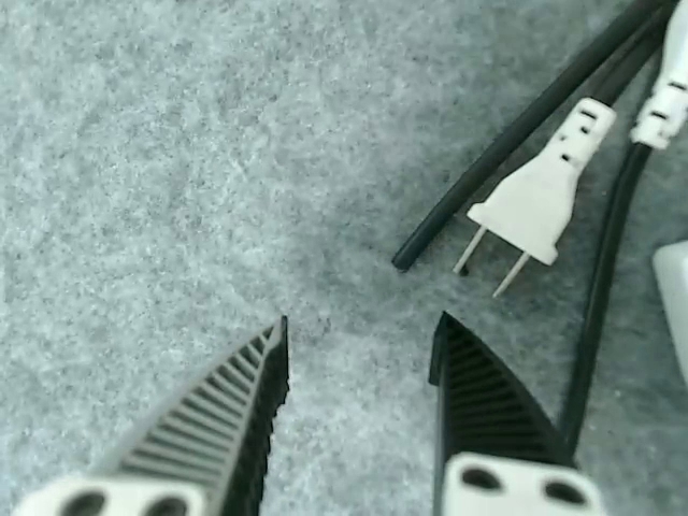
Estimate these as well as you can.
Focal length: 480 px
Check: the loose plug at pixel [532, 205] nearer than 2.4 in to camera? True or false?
false
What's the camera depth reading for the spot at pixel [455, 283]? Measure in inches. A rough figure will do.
5 in, roughly.
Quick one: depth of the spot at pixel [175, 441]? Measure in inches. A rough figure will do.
Around 3 in.
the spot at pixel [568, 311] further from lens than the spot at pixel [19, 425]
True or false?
false
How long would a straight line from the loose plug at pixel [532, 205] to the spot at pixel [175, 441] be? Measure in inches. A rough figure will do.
Estimated: 4 in.
